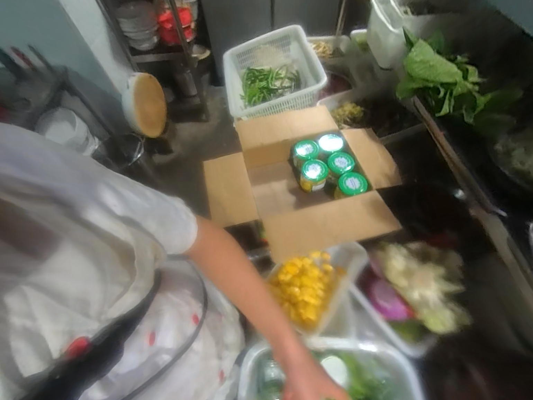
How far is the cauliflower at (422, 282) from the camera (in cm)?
51.2
